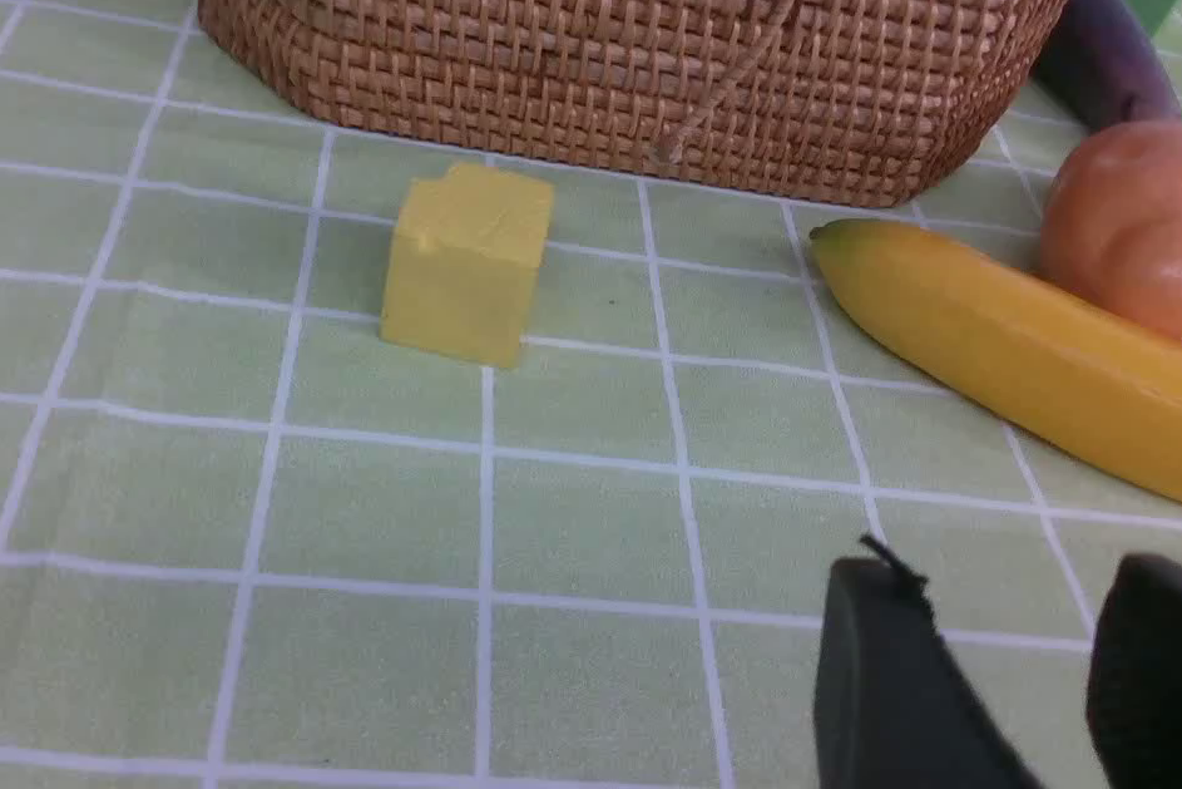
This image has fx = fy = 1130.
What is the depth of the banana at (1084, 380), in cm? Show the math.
Physical size: about 3.8 cm
Opposite edges: (1060, 448), (1108, 314)
Size in pixels = sqrt((1108 - 1060)^2 + (448 - 314)^2) = 142 px
Depth = focal length * physical size / size in pixels = 1130 * 3.8 / 142 = 30.2 cm
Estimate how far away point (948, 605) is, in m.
0.274
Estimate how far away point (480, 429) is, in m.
0.273
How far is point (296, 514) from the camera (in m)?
0.241
